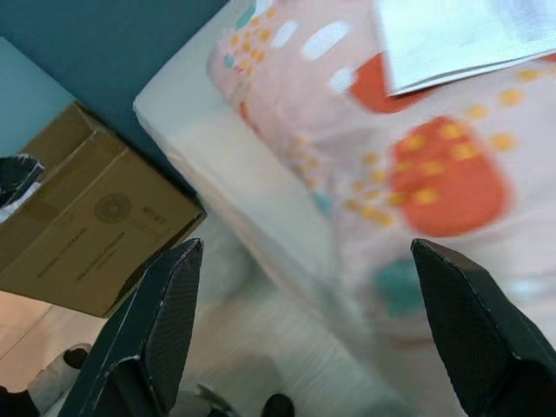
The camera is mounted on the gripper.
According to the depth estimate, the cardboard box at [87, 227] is 0.830 meters from the camera.
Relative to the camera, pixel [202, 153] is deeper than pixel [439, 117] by 0.378 meters.
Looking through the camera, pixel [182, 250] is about 0.098 meters away.
